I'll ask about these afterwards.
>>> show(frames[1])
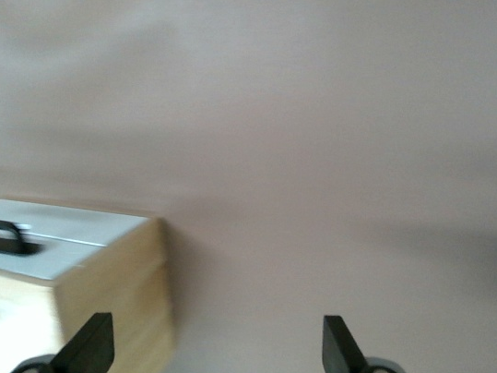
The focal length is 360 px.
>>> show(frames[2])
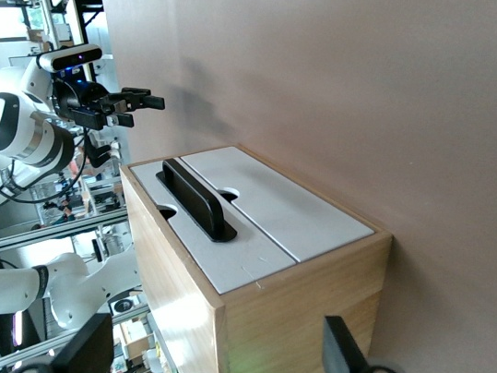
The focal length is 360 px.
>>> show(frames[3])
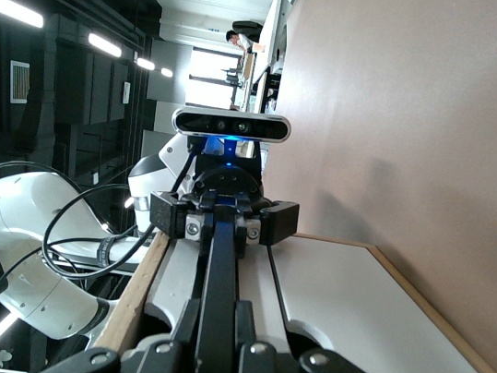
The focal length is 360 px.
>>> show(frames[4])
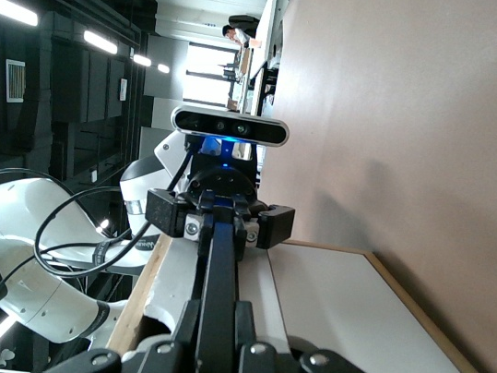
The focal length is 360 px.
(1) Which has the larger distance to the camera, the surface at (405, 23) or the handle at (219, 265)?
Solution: surface at (405, 23)
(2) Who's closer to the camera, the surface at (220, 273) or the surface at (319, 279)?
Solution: surface at (220, 273)
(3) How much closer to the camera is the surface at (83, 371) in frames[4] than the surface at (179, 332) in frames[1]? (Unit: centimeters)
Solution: 49
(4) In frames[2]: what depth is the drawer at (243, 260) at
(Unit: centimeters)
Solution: 33
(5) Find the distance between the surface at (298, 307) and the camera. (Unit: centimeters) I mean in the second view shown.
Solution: 33
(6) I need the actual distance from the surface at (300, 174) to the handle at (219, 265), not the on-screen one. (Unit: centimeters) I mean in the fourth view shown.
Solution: 56
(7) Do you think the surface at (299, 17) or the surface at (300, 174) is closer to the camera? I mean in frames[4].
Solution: surface at (300, 174)
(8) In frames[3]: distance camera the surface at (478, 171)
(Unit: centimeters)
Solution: 23
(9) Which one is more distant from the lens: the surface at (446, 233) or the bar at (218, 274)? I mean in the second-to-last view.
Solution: surface at (446, 233)
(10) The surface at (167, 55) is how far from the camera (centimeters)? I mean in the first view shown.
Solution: 46
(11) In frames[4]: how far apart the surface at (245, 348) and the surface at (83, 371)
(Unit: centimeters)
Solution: 5
